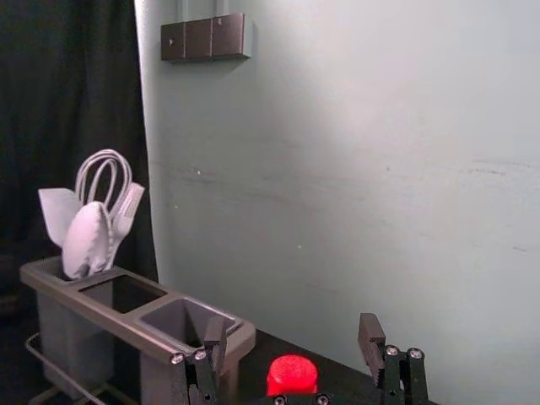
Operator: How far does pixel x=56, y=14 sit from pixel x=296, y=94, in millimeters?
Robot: Around 591 millimeters.
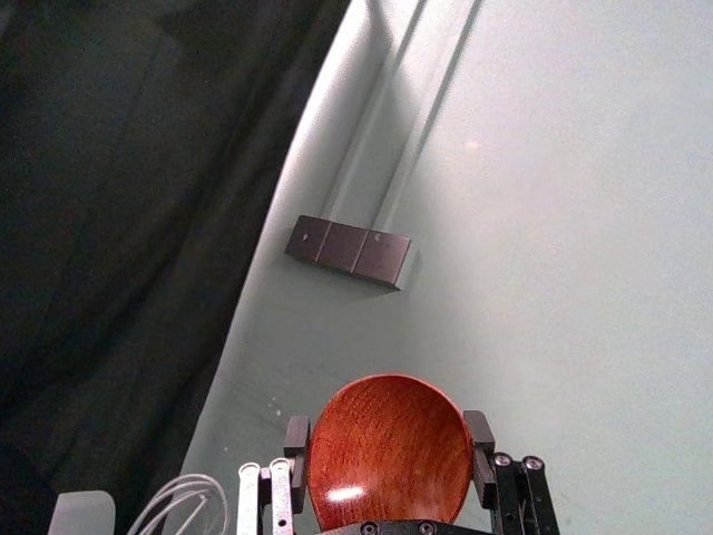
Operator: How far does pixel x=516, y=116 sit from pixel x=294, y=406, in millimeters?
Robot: Around 661 millimeters.
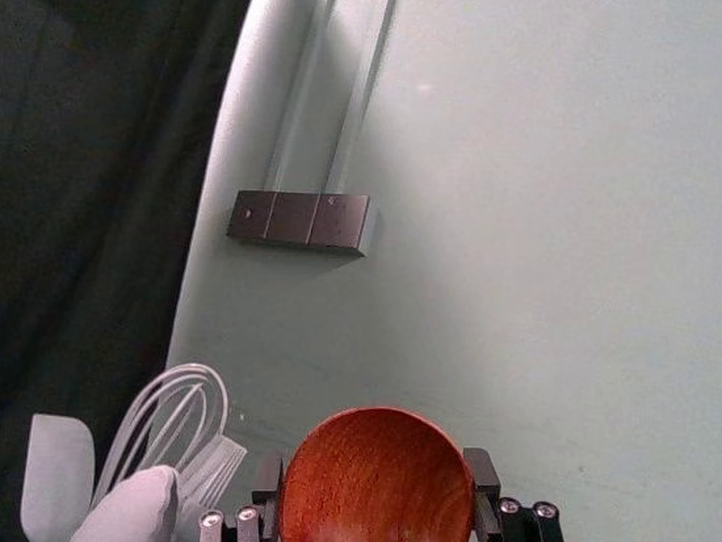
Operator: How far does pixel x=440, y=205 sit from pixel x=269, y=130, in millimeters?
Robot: Around 377 millimeters.
